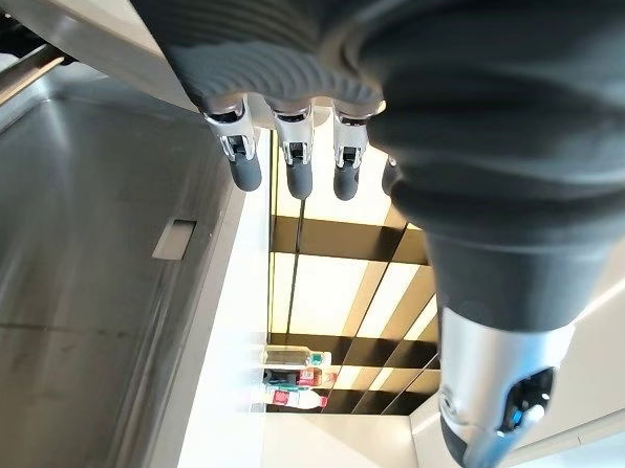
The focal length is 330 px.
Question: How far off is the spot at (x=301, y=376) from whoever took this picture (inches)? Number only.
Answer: 39.3

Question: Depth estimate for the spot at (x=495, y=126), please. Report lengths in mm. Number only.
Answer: 50

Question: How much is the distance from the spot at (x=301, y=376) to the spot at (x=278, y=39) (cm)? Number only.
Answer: 104.6

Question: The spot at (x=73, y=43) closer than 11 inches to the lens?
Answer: Yes

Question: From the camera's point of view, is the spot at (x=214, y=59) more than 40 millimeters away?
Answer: Yes

